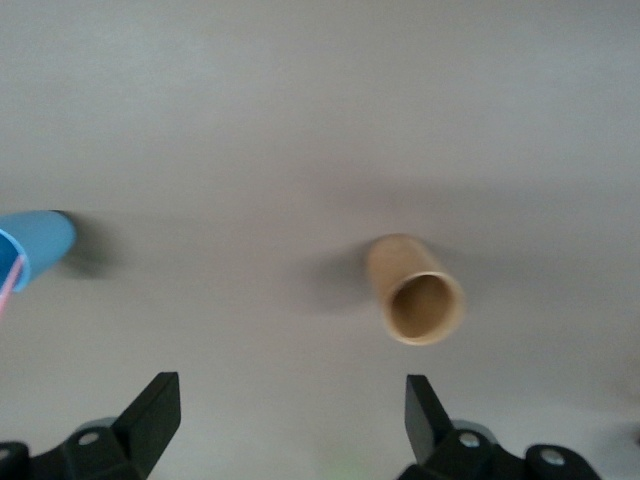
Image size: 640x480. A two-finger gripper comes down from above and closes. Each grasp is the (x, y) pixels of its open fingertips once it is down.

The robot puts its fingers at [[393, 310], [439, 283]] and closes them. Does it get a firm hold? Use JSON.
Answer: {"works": false, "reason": "too_narrow"}

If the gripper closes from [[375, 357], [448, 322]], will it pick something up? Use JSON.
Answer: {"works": false, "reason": "slips"}

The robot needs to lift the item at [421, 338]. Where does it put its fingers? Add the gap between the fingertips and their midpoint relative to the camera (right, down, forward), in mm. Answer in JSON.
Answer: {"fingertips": [[378, 316], [454, 276]], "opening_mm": 90, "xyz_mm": [99, 59, 410]}

